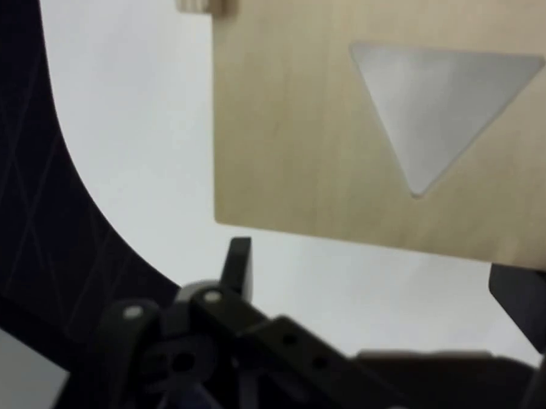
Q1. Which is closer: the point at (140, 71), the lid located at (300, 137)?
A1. The lid located at (300, 137).

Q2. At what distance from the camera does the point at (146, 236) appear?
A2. Close to 31cm.

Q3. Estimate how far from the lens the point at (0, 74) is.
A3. Depth: 119cm.

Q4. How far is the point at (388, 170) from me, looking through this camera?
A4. That's 13cm.

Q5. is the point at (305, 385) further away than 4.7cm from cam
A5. yes

